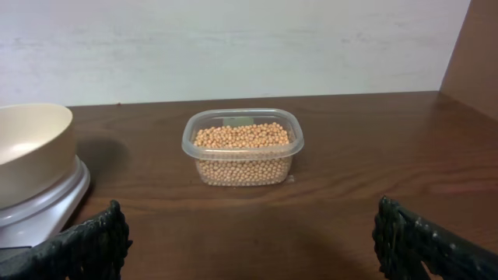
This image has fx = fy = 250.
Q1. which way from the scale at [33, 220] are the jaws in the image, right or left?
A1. right

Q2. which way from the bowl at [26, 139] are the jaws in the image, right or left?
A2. right

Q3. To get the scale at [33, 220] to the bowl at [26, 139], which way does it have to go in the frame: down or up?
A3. up

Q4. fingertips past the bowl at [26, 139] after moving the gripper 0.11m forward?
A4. no

